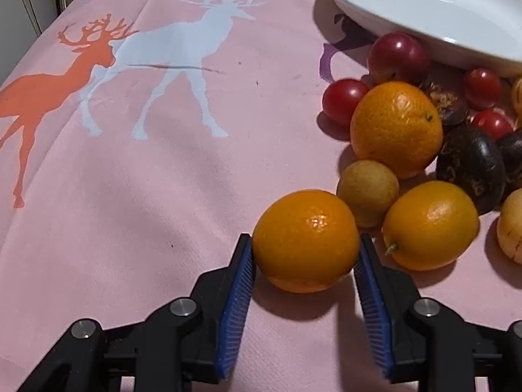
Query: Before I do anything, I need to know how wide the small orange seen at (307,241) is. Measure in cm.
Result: 3.6cm
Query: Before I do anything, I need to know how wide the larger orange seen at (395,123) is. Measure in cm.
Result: 4.3cm
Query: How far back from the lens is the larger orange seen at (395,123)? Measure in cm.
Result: 14.3cm
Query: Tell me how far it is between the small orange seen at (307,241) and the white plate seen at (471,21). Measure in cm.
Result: 30.8cm
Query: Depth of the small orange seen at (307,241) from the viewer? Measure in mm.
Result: 103mm
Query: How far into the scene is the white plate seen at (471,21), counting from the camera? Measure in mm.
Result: 295mm
